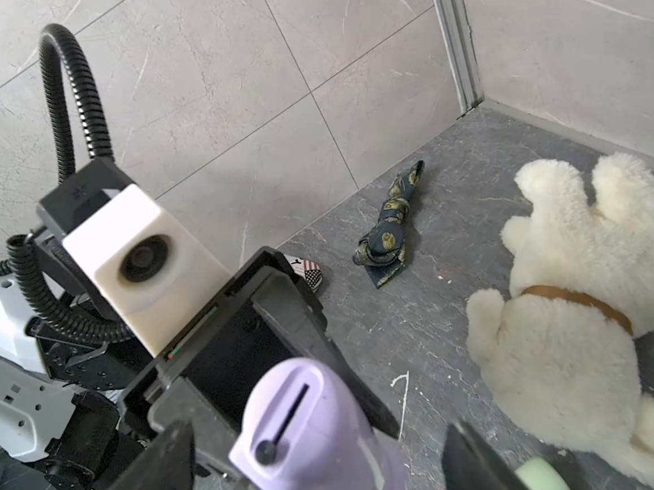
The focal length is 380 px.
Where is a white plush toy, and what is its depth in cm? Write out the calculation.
Position in the image: (613, 261)
Edges: (574, 449), (613, 155)
Apparent size = sqrt((613 - 574)^2 + (449 - 155)^2) = 297 px
Physical size: about 23.2 cm
Distance = focal length * physical size / apparent size = 380 * 23.2 / 297 = 29.7 cm
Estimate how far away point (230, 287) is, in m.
0.201
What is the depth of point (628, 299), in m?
0.307
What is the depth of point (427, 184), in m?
0.636
